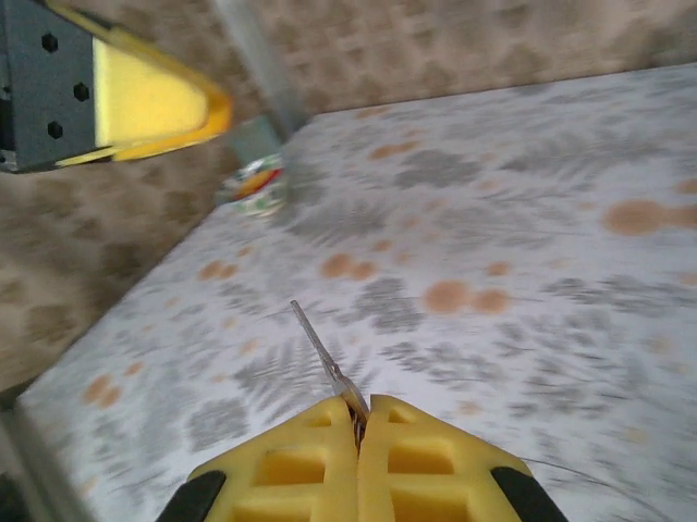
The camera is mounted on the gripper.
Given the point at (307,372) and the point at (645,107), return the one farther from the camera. the point at (645,107)
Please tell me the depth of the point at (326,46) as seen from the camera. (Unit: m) 0.772 m
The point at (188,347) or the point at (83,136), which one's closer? the point at (83,136)
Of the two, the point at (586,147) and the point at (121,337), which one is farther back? the point at (121,337)
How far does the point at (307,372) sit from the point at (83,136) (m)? 0.286 m
